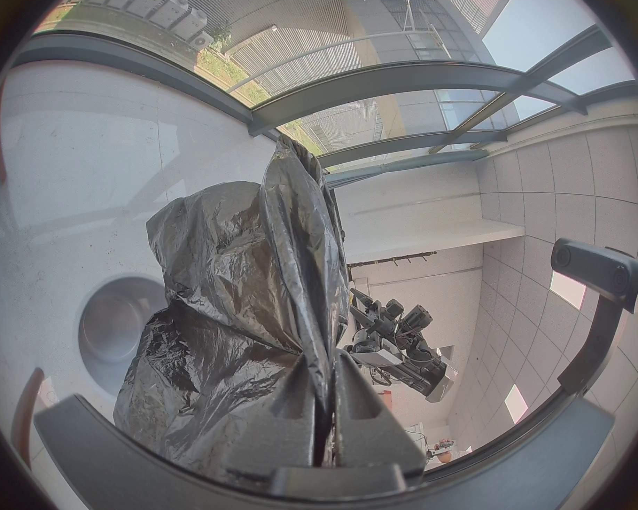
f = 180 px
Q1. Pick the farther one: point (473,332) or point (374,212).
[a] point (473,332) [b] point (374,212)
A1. a

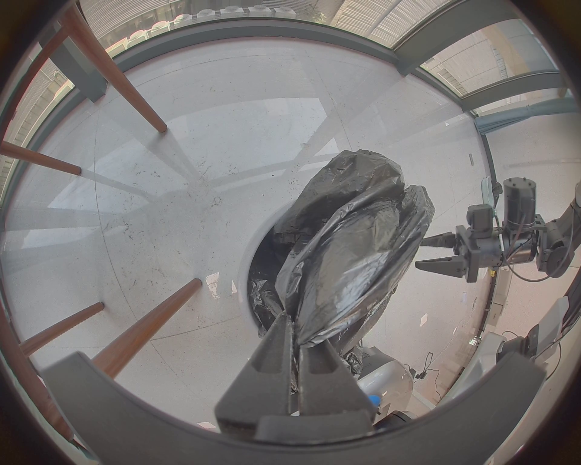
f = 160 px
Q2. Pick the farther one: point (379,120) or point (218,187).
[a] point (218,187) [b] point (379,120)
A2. b

